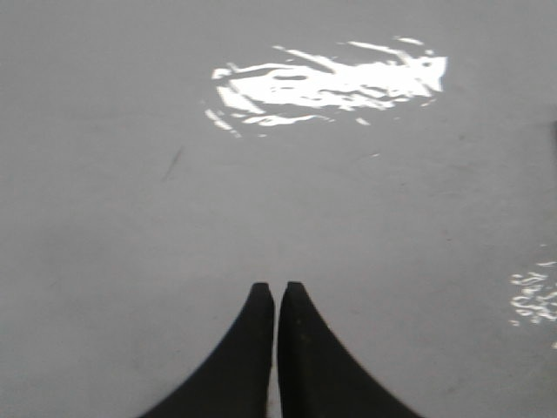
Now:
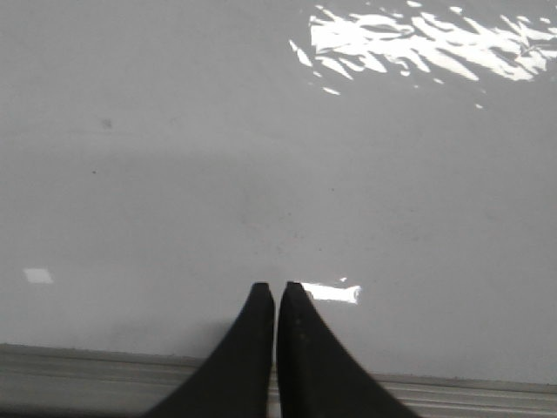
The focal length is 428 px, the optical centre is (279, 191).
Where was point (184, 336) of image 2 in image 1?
out of view
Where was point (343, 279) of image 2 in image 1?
hidden
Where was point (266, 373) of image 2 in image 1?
on the gripper
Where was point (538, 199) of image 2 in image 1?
[385, 289]
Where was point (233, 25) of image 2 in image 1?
[98, 187]
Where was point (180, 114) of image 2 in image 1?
[57, 279]
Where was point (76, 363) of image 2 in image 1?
out of view
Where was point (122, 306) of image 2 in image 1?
out of view
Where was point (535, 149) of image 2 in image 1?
[374, 246]
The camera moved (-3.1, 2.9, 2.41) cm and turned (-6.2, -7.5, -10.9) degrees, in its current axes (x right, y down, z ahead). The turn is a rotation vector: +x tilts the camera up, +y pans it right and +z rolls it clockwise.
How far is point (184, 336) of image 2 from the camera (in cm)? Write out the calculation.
Same point in image 1: out of view, so can't triangulate
Depth by eye ≈ 15.1 cm
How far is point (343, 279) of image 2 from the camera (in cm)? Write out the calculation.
Same point in image 1: hidden, so can't triangulate
Depth by eye ≈ 15.2 cm
